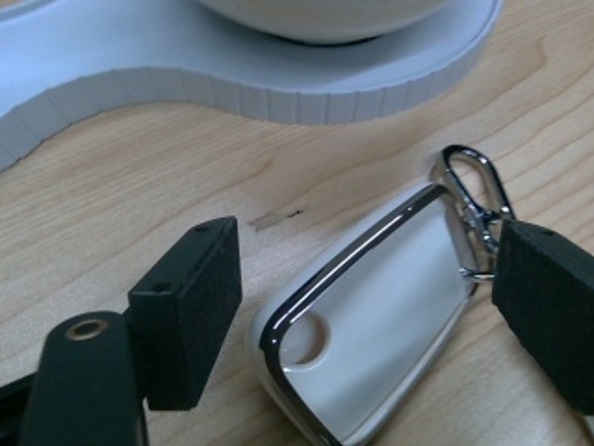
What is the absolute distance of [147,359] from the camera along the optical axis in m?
0.073

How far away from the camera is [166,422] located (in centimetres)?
15.1

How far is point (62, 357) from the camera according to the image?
0.061 metres

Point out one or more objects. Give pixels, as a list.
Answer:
- silver carabiner clip [472,190]
- white key fob [381,326]

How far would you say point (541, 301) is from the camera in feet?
0.263

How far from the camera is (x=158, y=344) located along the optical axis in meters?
0.072

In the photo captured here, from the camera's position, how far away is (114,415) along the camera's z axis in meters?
0.051

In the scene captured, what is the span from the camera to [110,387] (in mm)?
55

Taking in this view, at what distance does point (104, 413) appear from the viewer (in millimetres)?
51
